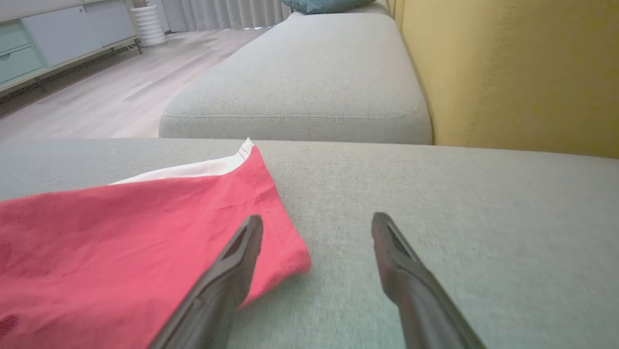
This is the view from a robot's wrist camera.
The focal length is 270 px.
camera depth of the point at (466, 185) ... 0.246 meters.
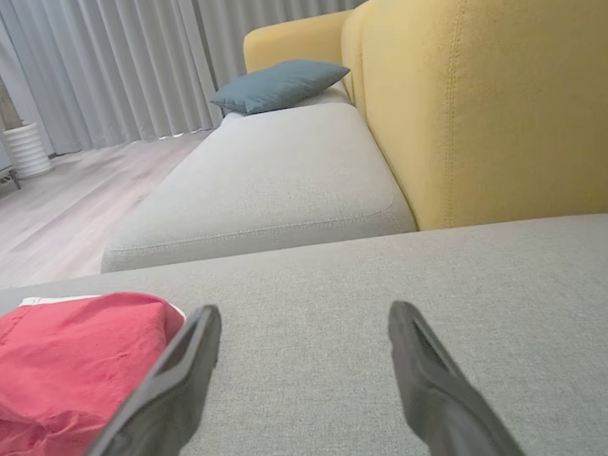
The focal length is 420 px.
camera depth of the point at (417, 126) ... 0.667 meters.
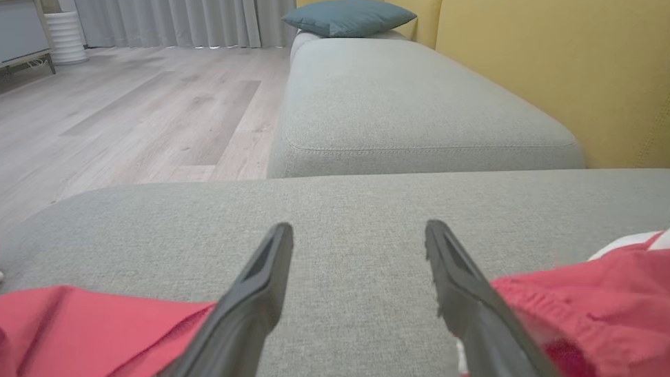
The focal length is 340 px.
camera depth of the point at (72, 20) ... 2.633 meters.
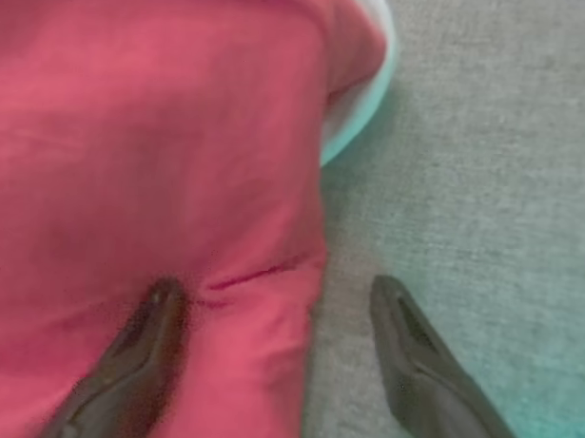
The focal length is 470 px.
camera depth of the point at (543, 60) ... 0.114 meters.
